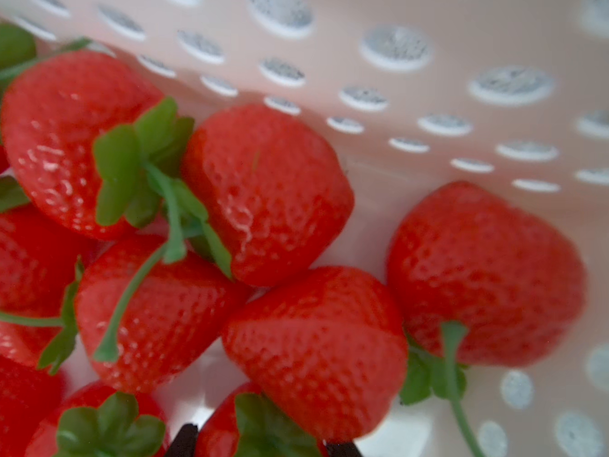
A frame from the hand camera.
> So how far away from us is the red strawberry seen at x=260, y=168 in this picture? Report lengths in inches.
About 2.6 inches.
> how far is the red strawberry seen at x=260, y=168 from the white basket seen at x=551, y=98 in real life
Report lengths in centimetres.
Somewhere around 4.8 centimetres.
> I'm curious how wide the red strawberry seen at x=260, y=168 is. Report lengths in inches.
Around 1.3 inches across.
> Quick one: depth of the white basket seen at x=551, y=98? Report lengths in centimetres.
About 4.5 centimetres from the camera.
